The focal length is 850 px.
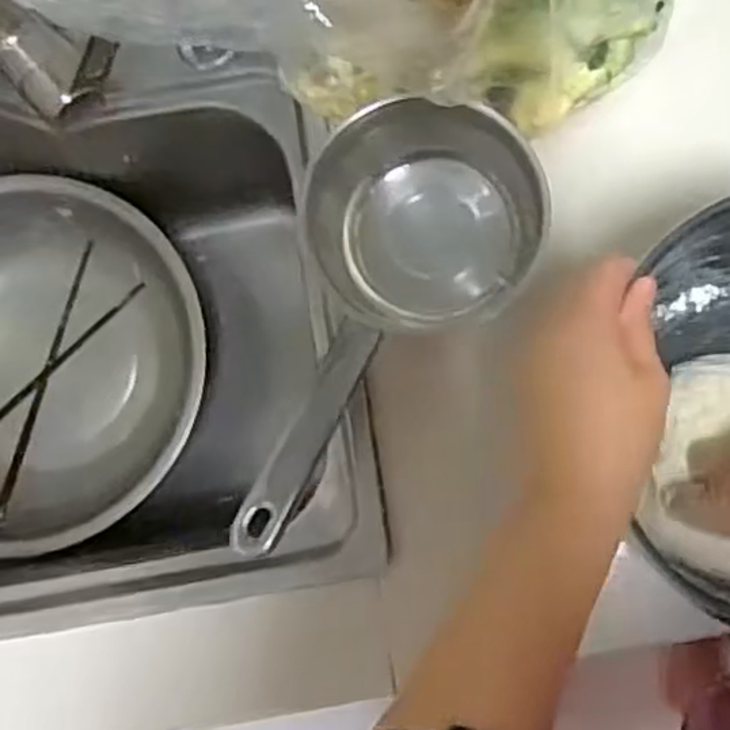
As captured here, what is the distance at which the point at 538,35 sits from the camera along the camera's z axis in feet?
1.76

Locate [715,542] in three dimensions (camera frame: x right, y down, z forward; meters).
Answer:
(0.211, 0.105, 0.484)

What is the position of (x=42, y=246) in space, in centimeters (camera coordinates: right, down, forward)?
(-28.1, -11.0, 82.0)

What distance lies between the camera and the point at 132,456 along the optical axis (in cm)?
83.6

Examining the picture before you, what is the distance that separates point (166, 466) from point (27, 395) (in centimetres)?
15.5

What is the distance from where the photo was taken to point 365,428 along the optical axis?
1.930 feet

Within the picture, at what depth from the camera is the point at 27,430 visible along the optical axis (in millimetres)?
804

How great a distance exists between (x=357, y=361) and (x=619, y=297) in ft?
0.59

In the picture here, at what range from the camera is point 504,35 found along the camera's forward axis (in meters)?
0.55

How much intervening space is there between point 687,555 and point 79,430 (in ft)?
1.82

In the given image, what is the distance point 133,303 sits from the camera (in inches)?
31.97

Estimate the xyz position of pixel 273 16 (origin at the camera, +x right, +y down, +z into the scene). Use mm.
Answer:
(-45, -186, 457)

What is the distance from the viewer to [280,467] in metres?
0.53

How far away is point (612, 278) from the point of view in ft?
1.37

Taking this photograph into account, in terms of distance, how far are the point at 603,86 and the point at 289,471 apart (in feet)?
1.08

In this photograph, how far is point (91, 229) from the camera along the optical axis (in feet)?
2.62
